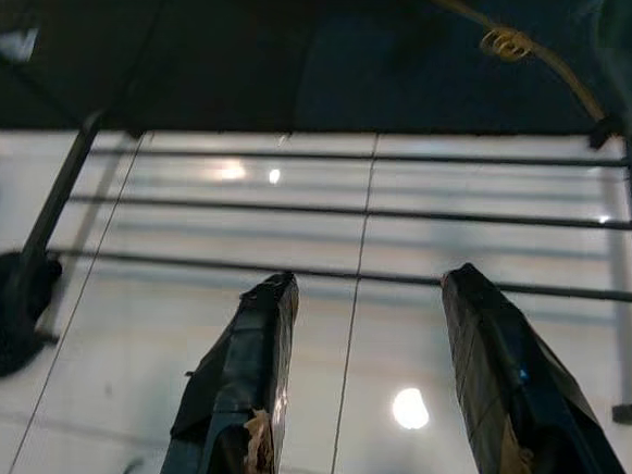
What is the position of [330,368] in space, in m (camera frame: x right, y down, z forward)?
(0.024, 0.219, 0.729)

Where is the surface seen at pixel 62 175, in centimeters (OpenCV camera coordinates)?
(-47.4, -11.5, 82.5)

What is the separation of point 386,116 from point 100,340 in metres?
0.70

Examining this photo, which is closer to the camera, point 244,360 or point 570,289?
point 244,360

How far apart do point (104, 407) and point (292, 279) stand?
833mm

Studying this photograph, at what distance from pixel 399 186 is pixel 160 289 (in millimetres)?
498

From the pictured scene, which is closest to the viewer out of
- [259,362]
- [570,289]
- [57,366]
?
[259,362]

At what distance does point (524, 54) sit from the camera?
870 millimetres

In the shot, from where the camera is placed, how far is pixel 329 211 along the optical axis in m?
0.83

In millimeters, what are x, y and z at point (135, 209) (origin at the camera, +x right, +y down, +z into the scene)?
(-377, -58, 920)

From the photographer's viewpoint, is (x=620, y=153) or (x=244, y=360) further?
(x=620, y=153)

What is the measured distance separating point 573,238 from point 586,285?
8.2 centimetres

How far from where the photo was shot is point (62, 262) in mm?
908

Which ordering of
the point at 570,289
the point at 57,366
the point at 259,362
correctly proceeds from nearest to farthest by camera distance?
1. the point at 259,362
2. the point at 570,289
3. the point at 57,366

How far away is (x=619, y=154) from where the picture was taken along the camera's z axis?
77.1 centimetres

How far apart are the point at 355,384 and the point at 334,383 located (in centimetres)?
3.4

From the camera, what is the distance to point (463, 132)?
0.84 m

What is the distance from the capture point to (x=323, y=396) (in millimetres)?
715

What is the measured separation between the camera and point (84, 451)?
2.514ft

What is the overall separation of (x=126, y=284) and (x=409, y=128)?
0.63 meters

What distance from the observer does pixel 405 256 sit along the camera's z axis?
2.540ft

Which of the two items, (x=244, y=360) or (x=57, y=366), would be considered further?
(x=57, y=366)

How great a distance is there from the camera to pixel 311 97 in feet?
3.08
